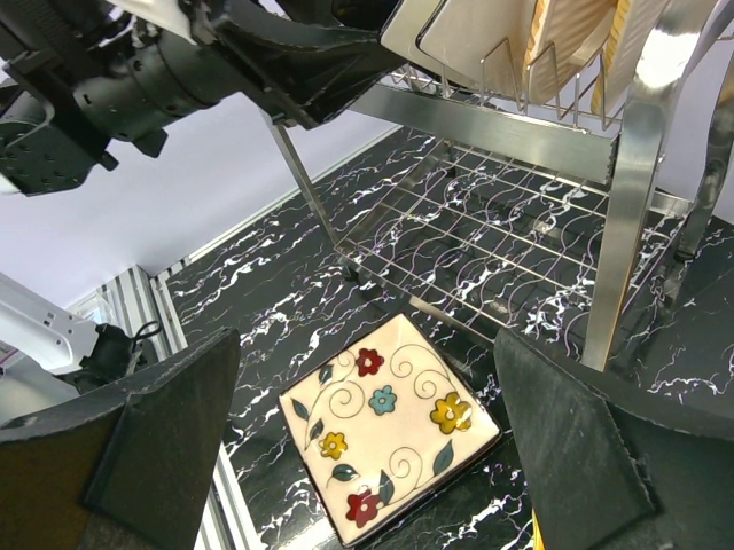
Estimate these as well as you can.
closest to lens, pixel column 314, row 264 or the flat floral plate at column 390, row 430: the flat floral plate at column 390, row 430
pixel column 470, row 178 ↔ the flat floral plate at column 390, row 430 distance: 44.2 cm
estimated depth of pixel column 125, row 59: 25.8 cm
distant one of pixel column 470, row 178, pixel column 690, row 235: pixel column 470, row 178
